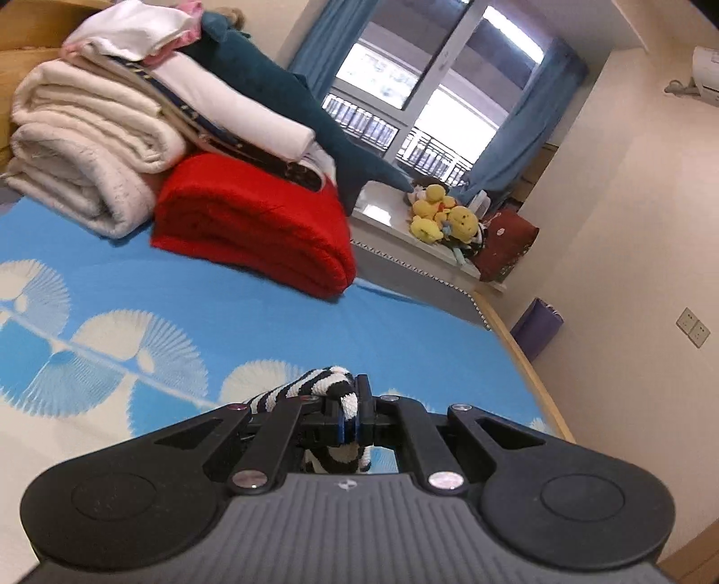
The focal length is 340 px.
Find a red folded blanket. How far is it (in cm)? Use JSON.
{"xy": [252, 225], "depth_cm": 77.1}
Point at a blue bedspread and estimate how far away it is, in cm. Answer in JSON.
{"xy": [270, 324], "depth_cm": 78.6}
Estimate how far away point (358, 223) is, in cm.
143.5
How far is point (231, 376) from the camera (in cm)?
60.8
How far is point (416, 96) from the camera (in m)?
1.895
